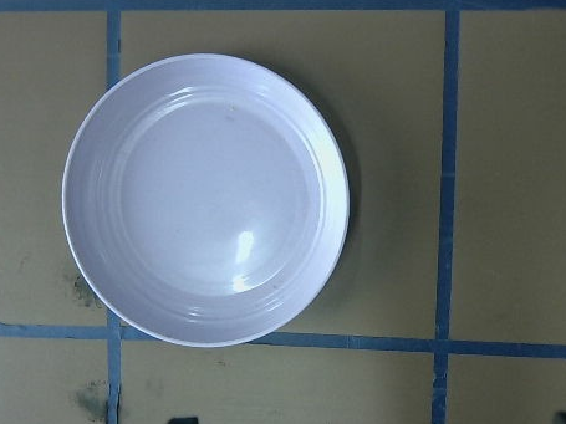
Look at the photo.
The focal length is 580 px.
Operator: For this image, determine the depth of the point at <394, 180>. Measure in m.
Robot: 0.403 m.
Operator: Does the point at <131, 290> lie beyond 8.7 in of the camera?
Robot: Yep.
